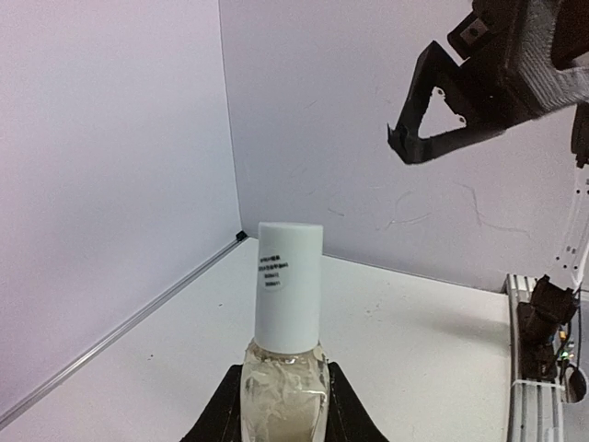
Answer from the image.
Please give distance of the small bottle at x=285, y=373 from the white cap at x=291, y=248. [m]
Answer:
0.031 meters
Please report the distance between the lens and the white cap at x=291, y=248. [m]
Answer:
0.071 meters
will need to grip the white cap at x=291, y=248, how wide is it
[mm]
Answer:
15 millimeters
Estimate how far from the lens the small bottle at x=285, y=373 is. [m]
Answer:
0.070 meters
